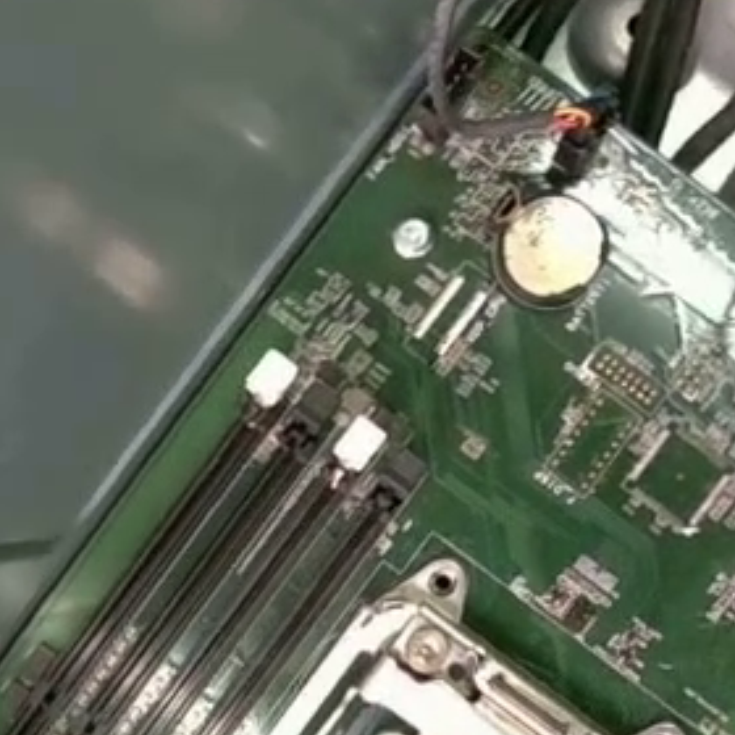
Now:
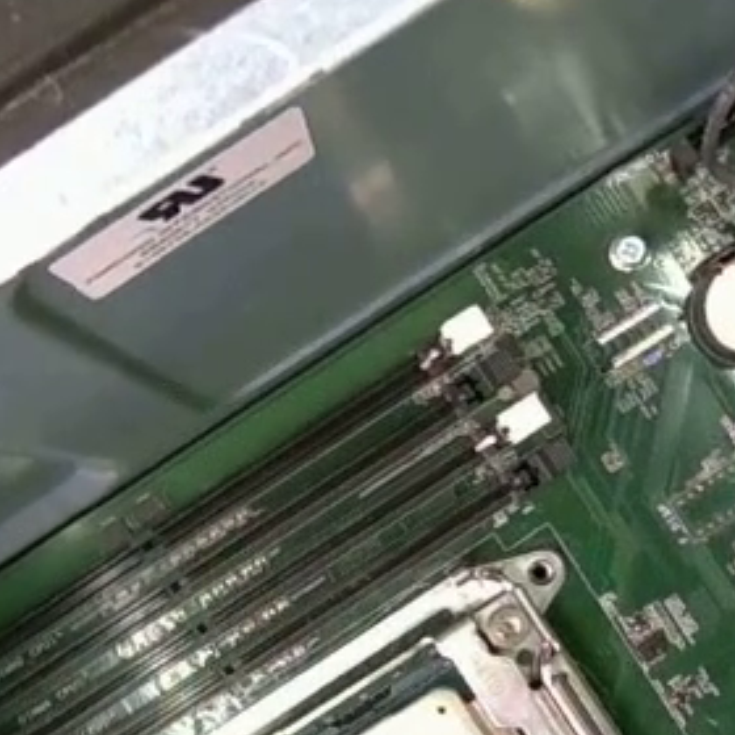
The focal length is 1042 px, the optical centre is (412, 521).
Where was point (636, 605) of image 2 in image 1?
[548, 580]
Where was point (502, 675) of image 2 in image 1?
[438, 699]
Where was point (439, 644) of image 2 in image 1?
[365, 691]
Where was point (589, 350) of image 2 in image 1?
[410, 347]
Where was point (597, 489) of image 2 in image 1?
[468, 481]
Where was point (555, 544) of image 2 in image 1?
[446, 550]
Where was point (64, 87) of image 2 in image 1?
out of view
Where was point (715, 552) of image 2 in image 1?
[606, 500]
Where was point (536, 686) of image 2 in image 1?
[476, 697]
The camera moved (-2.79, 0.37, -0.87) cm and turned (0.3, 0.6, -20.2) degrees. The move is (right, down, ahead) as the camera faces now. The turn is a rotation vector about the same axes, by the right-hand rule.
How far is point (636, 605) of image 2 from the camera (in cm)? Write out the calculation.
In image 1: (548, 580)
Lens distortion: small
Without the rotation = (548, 580) rotated by (-0.3, -0.6, 20.2) degrees = (508, 627)
Shift in x = 508 − 636 = -128 px
Pixels from centre = 508 − 412 = 96 px
Depth = (focal length × move right − pixels from centre × move ahead) ÷ shift = (1042 × (-2.79) − 96 × (-0.87)) ÷ (-128) = (-2907.18 − (-83.52)) ÷ (-128) = -2823.66 ÷ (-128) = 22.1 cm
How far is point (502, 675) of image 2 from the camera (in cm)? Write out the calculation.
In image 1: (438, 699)
Lens distortion: small
Without the rotation = (438, 699) rotated by (-0.3, -0.6, 20.2) degrees = (363, 701)
Shift in x = 363 − 502 = -139 px
Pixels from centre = 363 − 412 = -49 px
Depth = (focal length × move right − pixels from centre × move ahead) ÷ shift = (1042 × (-2.79) − (-49) × (-0.87)) ÷ (-139) = (-2907.18 − 42.63) ÷ (-139) = -2949.81 ÷ (-139) = 21.2 cm
